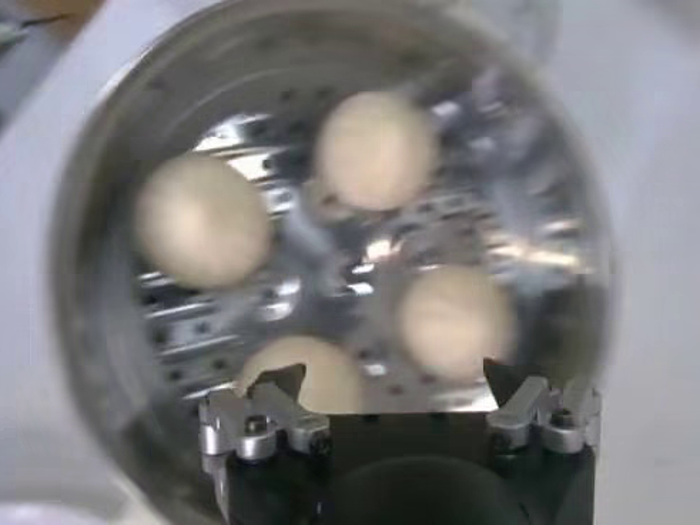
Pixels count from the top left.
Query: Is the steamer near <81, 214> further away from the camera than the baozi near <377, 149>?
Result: no
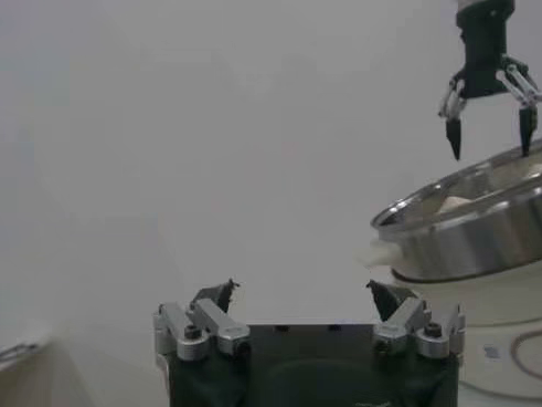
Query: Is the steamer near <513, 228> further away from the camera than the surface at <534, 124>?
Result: no
